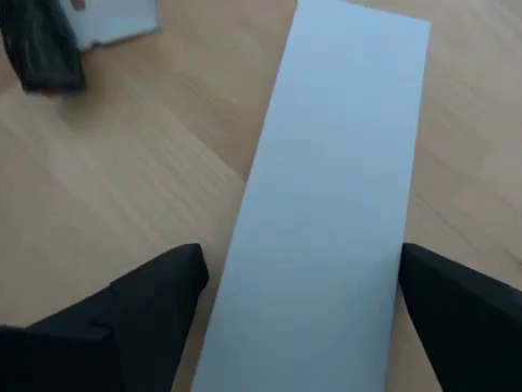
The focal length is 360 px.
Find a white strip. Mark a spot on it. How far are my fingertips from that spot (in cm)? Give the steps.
Where the fingertips would meet: pixel (295, 257), depth ≈ 10.9 cm
White strip: pixel (298, 335), depth ≈ 9.8 cm
Ahead = object depth - fingertip depth = 9.8 - 10.9 = -1.1 cm
Right of the fingertips ≈ 0.0 cm
Down from the fingertips ≈ 2.0 cm
Total distance = sqrt(ahead^2 + right^2 + down^2) = sqrt((-1.1)^2 + 0.0^2 + 2.0^2) = 2.3 cm
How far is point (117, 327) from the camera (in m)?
0.061
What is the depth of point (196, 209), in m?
0.111
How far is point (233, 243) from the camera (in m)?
0.102
